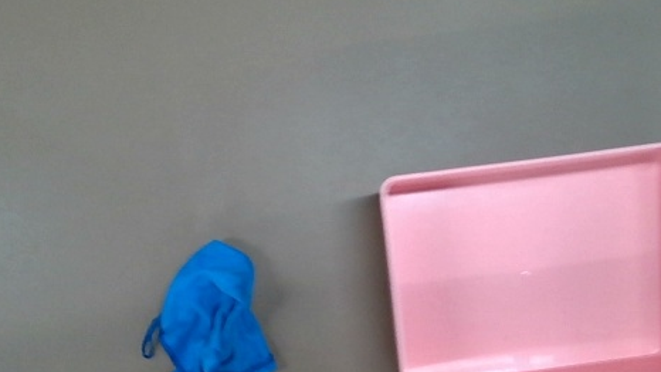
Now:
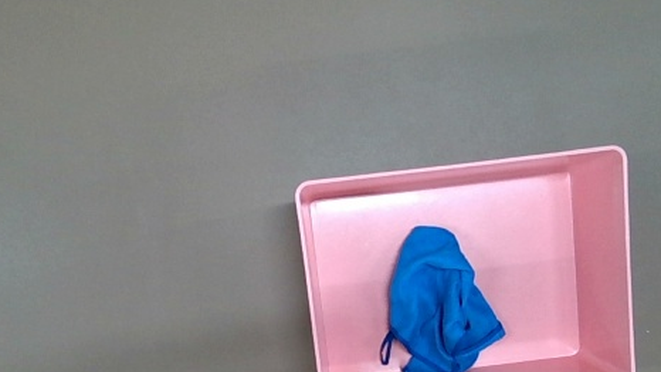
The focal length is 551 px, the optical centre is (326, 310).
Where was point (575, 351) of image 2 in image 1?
[656, 349]
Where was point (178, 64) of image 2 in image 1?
[244, 49]
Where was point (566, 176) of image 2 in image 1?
[655, 167]
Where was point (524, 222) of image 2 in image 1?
[609, 215]
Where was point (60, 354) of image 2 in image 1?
[121, 356]
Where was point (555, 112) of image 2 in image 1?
[646, 98]
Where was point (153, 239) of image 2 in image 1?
[218, 236]
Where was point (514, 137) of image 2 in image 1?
[601, 125]
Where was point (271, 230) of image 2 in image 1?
[343, 226]
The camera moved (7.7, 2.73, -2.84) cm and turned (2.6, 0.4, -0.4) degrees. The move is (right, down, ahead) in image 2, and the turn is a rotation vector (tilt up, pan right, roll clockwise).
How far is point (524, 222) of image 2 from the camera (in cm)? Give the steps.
Same point in image 1: (609, 215)
Lens distortion: small
With the camera's turn undone = (609, 215) rotated by (-2.6, -0.4, 0.4) degrees = (603, 243)
Parallax in x = 603 − 524 = 79 px
Pixels from centre = 603 − 326 = 277 px
Depth = (focal length × move right − pixels from centre × move ahead) ÷ parallax = (551 × 7.7 − 277 × (-2.84)) ÷ 79 = (4242.7 − (-786.68)) ÷ 79 = 5029.38 ÷ 79 = 63.7 cm
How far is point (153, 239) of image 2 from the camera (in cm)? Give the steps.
Same point in image 1: (218, 236)
Lens distortion: small
With the camera's turn undone = (218, 236) rotated by (-2.6, -0.4, 0.4) degrees = (215, 260)
Parallax in x = 215 − 153 = 62 px
Pixels from centre = 215 − 326 = -111 px
Depth = (focal length × move right − pixels from centre × move ahead) ÷ parallax = (551 × 7.7 − (-111) × (-2.84)) ÷ 62 = (4242.7 − 315.24) ÷ 62 = 3927.46 ÷ 62 = 63.3 cm
